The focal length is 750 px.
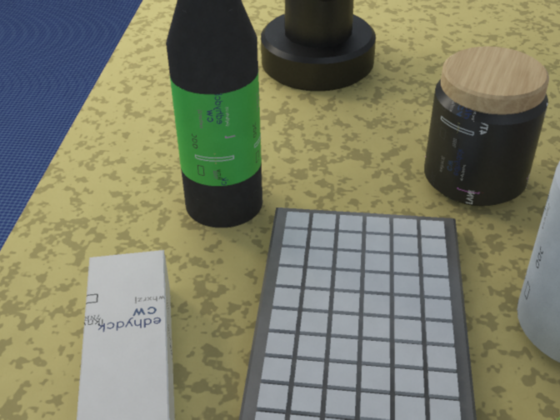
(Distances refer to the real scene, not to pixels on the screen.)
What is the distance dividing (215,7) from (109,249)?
19.2cm

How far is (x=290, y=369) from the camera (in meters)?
0.435

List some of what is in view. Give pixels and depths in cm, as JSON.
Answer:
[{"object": "jar", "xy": [486, 125], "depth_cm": 51.9}]

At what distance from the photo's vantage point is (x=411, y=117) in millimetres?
664

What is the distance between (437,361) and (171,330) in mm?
166

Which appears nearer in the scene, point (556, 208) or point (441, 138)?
point (556, 208)

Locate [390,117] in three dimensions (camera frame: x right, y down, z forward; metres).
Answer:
(0.098, -0.081, 0.665)

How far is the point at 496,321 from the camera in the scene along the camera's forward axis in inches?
19.05

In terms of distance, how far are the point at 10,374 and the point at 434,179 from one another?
33.2 centimetres

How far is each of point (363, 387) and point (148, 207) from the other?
23.4cm

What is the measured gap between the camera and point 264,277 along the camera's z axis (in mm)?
497

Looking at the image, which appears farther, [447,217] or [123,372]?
[447,217]

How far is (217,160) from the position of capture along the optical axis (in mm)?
515

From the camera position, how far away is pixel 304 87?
2.281ft

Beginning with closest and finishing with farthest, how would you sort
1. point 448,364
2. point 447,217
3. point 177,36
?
point 448,364 → point 177,36 → point 447,217

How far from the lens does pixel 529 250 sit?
53.4 centimetres

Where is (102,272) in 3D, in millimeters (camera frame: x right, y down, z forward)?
(-111, 40, 468)

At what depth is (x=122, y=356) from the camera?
0.418 meters
